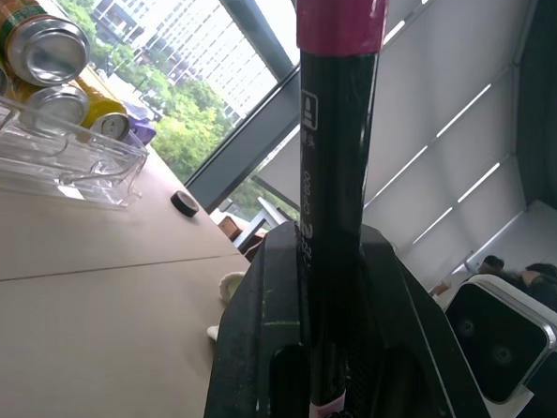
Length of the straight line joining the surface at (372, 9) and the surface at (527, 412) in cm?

15.2

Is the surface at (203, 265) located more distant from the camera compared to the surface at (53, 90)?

yes

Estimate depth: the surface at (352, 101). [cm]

6.1

